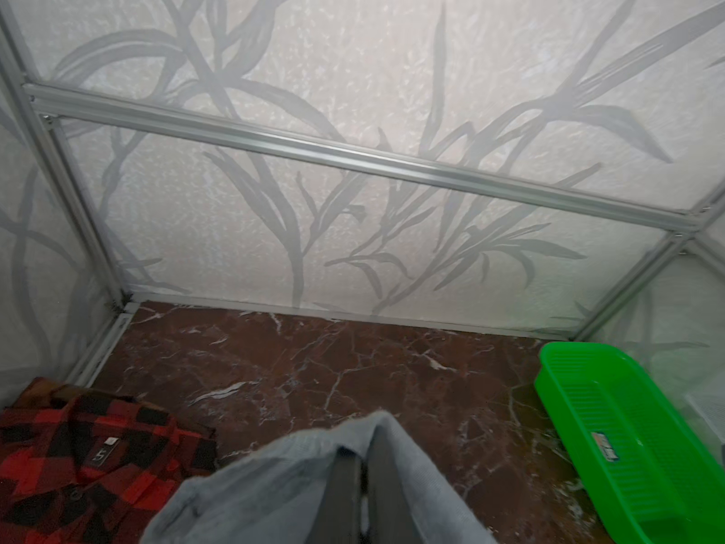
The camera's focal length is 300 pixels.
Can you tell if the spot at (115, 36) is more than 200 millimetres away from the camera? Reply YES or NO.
YES.

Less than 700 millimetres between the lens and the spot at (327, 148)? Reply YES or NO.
YES.

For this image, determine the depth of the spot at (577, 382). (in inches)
29.7 inches.

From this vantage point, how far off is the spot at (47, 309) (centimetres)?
54.4 centimetres.

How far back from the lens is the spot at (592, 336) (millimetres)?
854 millimetres.

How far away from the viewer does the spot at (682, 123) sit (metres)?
0.520 metres.

